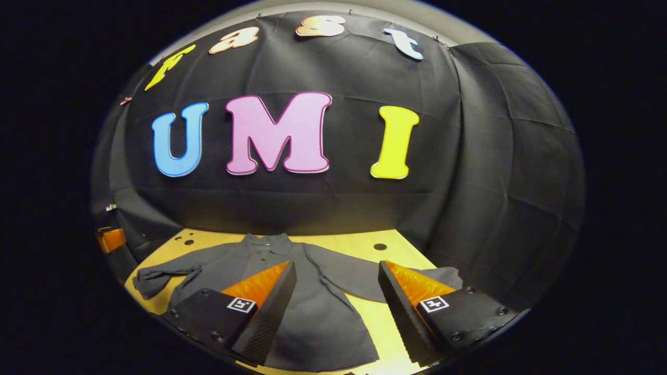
Q1. please estimate depth for the table at (349, 242)
A1. Around 0.698 metres.

Q2. What's the difference between how far the point at (358, 231) is and how far the point at (344, 107) is from the camera?
A2. Around 0.223 metres.

Q3. What distance separates the table at (349, 242) from the point at (356, 180)?
A3. Around 0.307 metres.

Q4. Depth to the point at (277, 210), please.
A4. Around 0.651 metres.

Q5. What's the depth of the point at (356, 180) in this frame?
A5. Around 0.673 metres.

Q6. Depth of the point at (432, 126) from the viewer?
A6. Around 0.662 metres.

Q7. Can you estimate how far the point at (432, 126) is from the point at (334, 76)?
A7. Around 0.532 metres.

